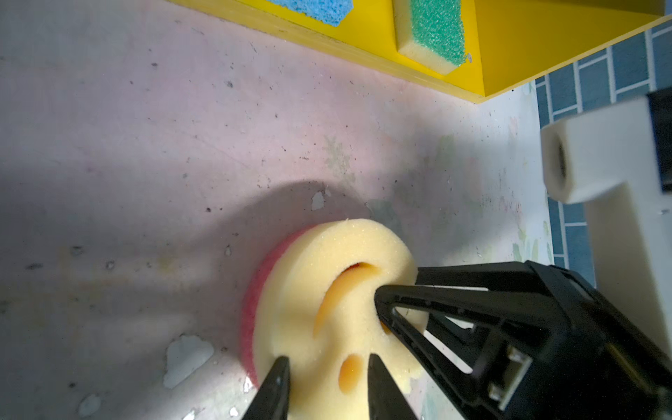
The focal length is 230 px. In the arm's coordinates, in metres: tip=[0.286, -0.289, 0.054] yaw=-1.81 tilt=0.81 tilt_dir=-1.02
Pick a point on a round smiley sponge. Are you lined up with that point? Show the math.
Round smiley sponge: at (309, 309)
Spot straight below the gripper: (312, 358)
Offset right in the image ≈ -0.002 m
Offset up in the image ≈ 0.019 m
Image right, in the arm's axes = (cos(yaw), sin(yaw)) = (cos(-1.81), sin(-1.81)) = (-0.237, -0.972)
Image up, in the arm's axes = (-sin(yaw), cos(yaw)) = (0.972, -0.237)
Move = offset right × image right + offset up × image up = -0.002 × (-0.237, -0.972) + 0.019 × (0.972, -0.237) = (0.019, -0.003) m
Goal = tip + move = (0.286, -0.289) + (0.019, -0.003) = (0.305, -0.292) m
Distance to move = √(0.019² + (-0.003)²) = 0.019 m
Lined up (within 0.02 m)? 0.019 < 0.02, so yes
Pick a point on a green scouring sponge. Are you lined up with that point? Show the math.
Green scouring sponge: at (428, 21)
Spot straight below the gripper: (312, 358)
Offset right in the image ≈ 0.103 m
Offset up in the image ≈ 0.203 m
Image right, in the arm's axes = (cos(yaw), sin(yaw)) = (cos(-1.81), sin(-1.81)) = (-0.237, -0.972)
Image up, in the arm's axes = (-sin(yaw), cos(yaw)) = (0.972, -0.237)
Move = offset right × image right + offset up × image up = 0.103 × (-0.237, -0.972) + 0.203 × (0.972, -0.237) = (0.173, -0.148) m
Goal = tip + move = (0.286, -0.289) + (0.173, -0.148) = (0.459, -0.437) m
Distance to move = √(0.173² + (-0.148)²) = 0.228 m
Lined up (within 0.02 m)? 0.228 ≥ 0.02, so no
